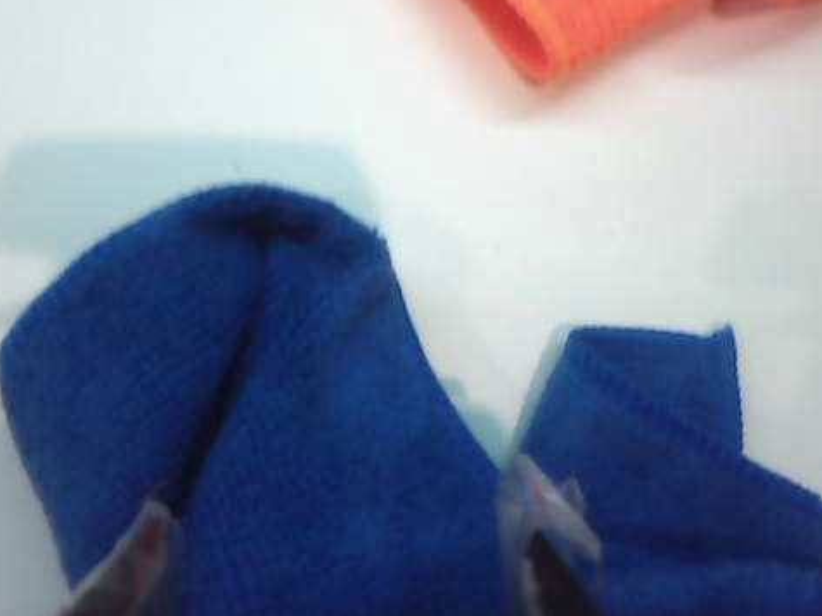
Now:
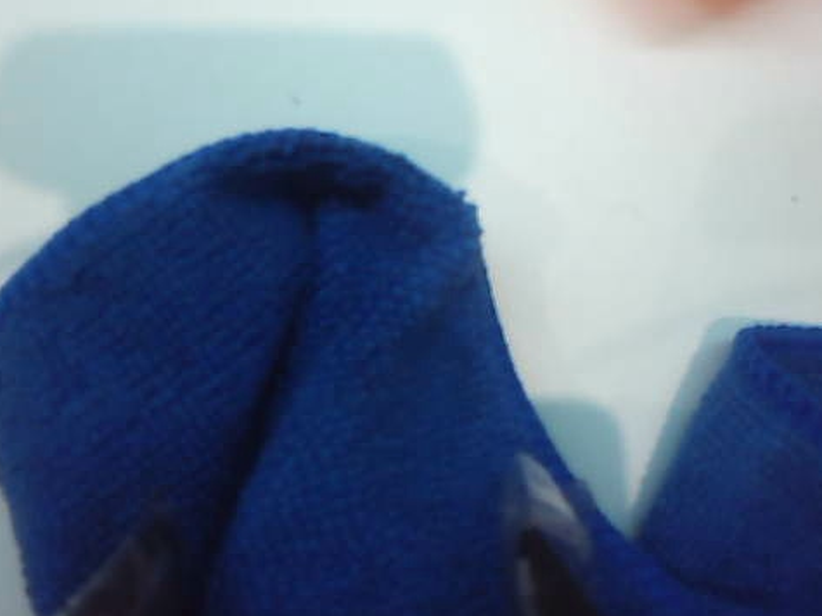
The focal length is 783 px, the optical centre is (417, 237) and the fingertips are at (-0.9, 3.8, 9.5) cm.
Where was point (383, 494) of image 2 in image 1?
[314, 452]
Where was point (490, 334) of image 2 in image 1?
[404, 336]
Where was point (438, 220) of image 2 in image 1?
[357, 250]
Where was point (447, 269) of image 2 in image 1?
[364, 286]
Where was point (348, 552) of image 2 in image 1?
[285, 493]
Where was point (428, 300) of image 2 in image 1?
[349, 310]
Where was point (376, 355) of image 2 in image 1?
[309, 351]
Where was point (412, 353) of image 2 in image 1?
[338, 350]
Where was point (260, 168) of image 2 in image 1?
[224, 211]
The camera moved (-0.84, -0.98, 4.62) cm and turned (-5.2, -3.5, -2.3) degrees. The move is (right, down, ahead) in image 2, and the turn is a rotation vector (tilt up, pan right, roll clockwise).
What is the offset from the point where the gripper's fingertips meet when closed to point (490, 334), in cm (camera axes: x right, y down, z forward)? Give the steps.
Match in image 1: (404, 336)
Lens distortion: small
Corrected for the turn = (404, 336) rotated by (5.2, 3.5, 2.3) degrees = (449, 265)
Shift in y = 265 - 334 = -69 px
Pixels from centre = 265 - 237 = 28 px
Depth = (focal length · move down - pixels from centre · move ahead) / shift = (783 · (-0.98) - 28 · 4.62) / (-69) = (-767.34 - 129.36) / (-69) = -896.7 / (-69) = 13.0 cm
Right of the camera = (x - centre x) · depth / focal length = (490 - 417) · 13.0 / 783 = 1.2 cm
Down from the camera = (y - centre y) · depth / focal length = (334 - 237) · 13.0 / 783 = 1.6 cm
From the fingertips = (right, down, depth) - fingertips = (1.2, 1.6, 13.0) - (-0.9, 3.8, 9.5) = (2.1, -2.2, 3.5) cm
Is that point where the fingertips would close? no
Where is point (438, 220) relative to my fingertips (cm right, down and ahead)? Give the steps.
Match in image 1: (357, 250)
Lens distortion: small
Corrected for the turn = (357, 250) rotated by (5.2, 3.5, 2.3) degrees = (406, 177)
Shift in y = 177 - 220 = -43 px
Pixels from centre = 177 - 237 = -60 px
Depth = (focal length · move down - pixels from centre · move ahead) / shift = (783 · (-0.98) - (-60) · 4.62) / (-43) = (-767.34 - (-277.2)) / (-43) = -490.14 / (-43) = 11.4 cm
Right of the camera = (x - centre x) · depth / focal length = (438 - 417) · 11.4 / 783 = 0.3 cm
Down from the camera = (y - centre y) · depth / focal length = (220 - 237) · 11.4 / 783 = -0.2 cm
From the fingertips = (right, down, depth) - fingertips = (0.3, -0.2, 11.4) - (-0.9, 3.8, 9.5) = (1.2, -4.0, 1.9) cm
Is that point where the fingertips would close? no
